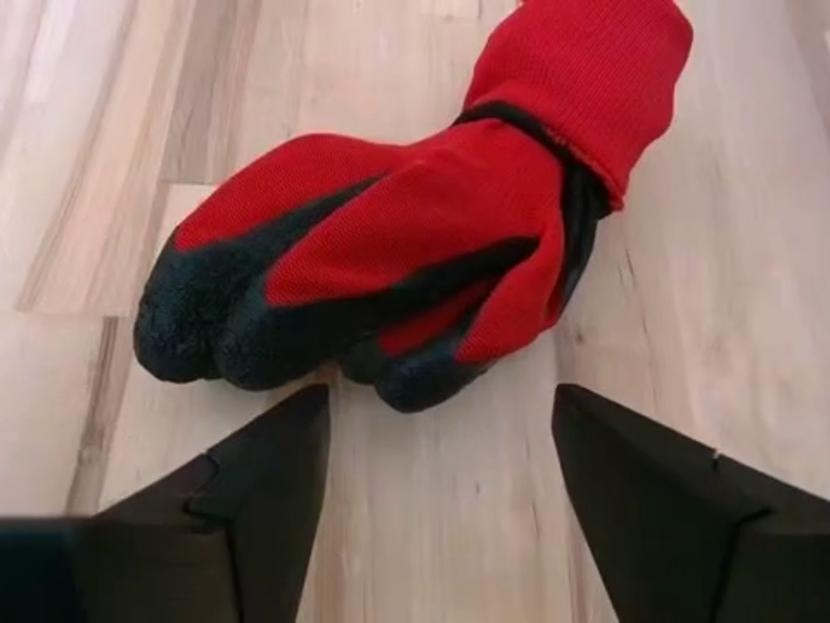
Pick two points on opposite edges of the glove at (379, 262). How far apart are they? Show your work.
Actual span ≈ 16.2 cm
Endpoints: (174, 382), (672, 92)
Span in pixels = sqrt((672 - 174)^2 + (382 - 92)^2) = 576 px
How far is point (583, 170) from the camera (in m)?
0.159
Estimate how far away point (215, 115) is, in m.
0.206
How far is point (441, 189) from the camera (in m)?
0.132
